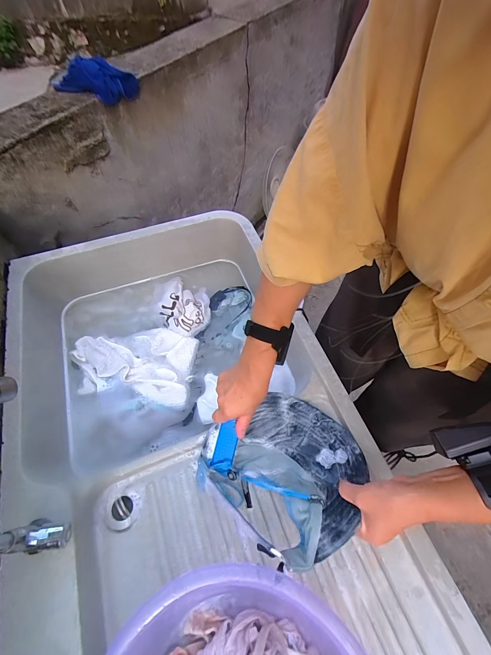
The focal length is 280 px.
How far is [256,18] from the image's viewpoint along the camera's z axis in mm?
1201

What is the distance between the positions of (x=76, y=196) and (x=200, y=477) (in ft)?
2.664

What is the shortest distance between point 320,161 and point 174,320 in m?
0.540

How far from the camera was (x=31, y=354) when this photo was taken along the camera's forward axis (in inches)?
24.37

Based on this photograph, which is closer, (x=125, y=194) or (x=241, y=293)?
(x=241, y=293)

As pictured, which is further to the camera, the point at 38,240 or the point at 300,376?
the point at 38,240

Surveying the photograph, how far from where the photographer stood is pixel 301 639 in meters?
0.362

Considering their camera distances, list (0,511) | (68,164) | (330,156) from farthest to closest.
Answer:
1. (68,164)
2. (0,511)
3. (330,156)

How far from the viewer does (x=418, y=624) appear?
1.212 feet

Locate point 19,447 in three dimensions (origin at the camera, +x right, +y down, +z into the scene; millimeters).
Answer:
(-369, 197, 464)

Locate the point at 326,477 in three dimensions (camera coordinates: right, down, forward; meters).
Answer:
(0.120, 0.221, 0.421)

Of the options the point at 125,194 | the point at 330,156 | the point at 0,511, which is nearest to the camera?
the point at 330,156

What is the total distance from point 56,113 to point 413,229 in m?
0.871

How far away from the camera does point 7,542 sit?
1.111 feet

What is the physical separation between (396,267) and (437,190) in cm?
20.5

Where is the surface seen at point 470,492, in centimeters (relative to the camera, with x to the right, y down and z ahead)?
(23.7, 17.3, 29.9)

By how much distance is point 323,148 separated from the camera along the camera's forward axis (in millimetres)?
263

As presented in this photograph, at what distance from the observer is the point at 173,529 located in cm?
44.7

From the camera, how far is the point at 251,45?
1.162 meters

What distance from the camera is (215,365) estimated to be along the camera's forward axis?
0.675 meters

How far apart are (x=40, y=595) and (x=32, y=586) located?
0.016 metres

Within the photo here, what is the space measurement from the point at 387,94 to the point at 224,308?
1.967ft

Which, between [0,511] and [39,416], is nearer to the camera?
[0,511]
